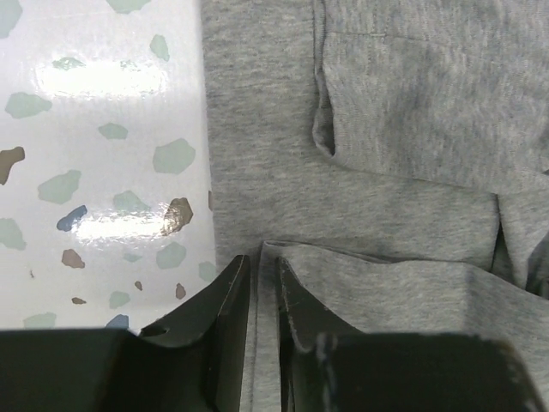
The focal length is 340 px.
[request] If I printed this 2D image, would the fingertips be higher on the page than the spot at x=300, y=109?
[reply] No.
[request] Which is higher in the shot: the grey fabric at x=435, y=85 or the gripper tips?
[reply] The grey fabric at x=435, y=85.
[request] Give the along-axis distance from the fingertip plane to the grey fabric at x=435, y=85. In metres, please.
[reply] 0.047 m.
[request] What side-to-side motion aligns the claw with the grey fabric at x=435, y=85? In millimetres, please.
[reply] Right 72 mm.
